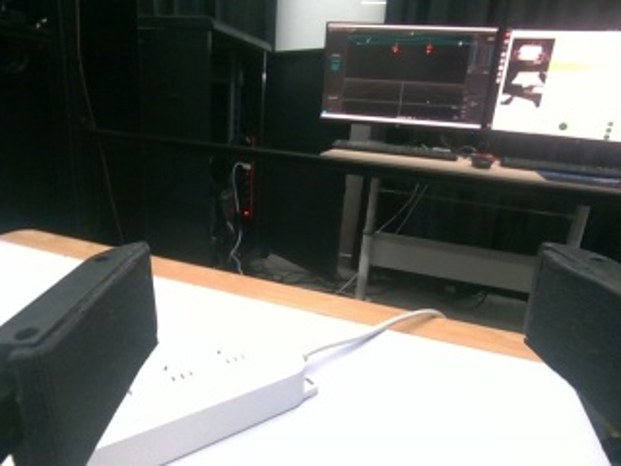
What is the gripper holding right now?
Nothing; it looks open and empty.
Which sits closer to the camera, pixel [198, 375] or pixel [55, 185], in this frame?
pixel [198, 375]
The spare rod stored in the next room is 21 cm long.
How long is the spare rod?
21 cm
Estimate how far from the lens pixel [488, 233] is.
around 207 cm
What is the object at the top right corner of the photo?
It is a computer monitor with a mostly white screen.
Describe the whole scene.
A white power strip with a cord lies on a white tabletop with a wooden edge, between two dark gripper fingers. Behind it is another desk with two lit monitors and keyboards. The rest of the background is dark, with black panels and some loose cables.
Please compute the straight-line distance between pixel [488, 233] and the point @ [214, 402].
around 202 cm
Say whether the point @ [214, 402] is located less than 60 cm from the camera that shot this. Answer yes or no.
yes
